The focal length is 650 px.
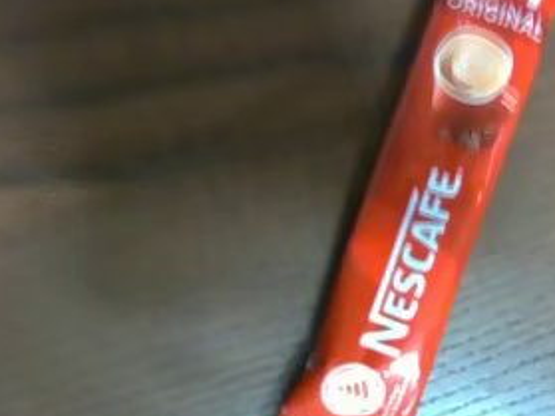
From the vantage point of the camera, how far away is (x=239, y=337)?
16.9 cm

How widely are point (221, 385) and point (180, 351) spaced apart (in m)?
0.014

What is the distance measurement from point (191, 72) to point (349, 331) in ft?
0.241

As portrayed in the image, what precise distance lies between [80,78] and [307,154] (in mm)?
56

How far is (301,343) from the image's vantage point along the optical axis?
16.8cm

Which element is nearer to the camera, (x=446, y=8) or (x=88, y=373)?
(x=446, y=8)

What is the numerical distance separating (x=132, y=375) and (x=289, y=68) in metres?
0.086

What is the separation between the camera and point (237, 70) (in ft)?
0.540

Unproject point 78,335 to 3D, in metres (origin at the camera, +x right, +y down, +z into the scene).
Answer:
(-0.048, 0.032, 0.171)

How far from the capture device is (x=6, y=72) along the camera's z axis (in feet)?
0.551

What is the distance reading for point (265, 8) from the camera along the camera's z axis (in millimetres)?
163

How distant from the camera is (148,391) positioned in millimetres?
171

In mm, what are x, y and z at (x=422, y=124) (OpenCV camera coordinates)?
(35, -20, 153)

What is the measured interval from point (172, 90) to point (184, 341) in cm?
6.2

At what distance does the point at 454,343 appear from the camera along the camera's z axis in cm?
16.5

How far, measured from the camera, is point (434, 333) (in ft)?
0.510

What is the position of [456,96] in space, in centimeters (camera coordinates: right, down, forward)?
(4.3, -2.7, 15.0)

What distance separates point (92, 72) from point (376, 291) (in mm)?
86

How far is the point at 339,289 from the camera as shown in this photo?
0.523ft
